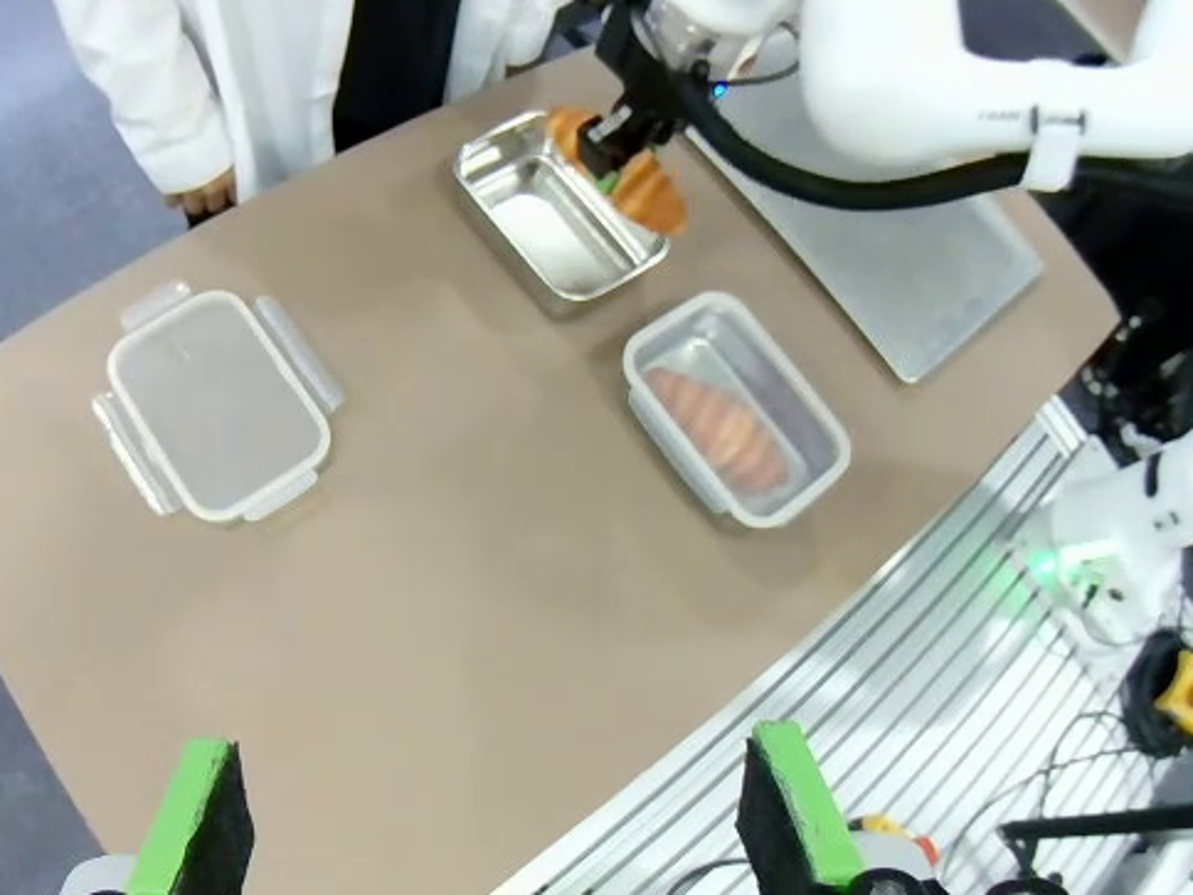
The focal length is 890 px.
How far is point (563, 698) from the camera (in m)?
0.672
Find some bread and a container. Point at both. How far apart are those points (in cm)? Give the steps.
Bread: at (718, 420), depth ~ 74.2 cm
Container: at (711, 343), depth ~ 76.7 cm
Difference across the image ~ 7.1 cm
Depth difference = 76.7 - 74.2 = 2.5 cm
Distance = sqrt(difference across the image**2 + depth difference**2) = sqrt(7.1**2 + 2.5**2) = 7.5 cm
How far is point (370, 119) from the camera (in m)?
0.879
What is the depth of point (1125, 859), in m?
0.856
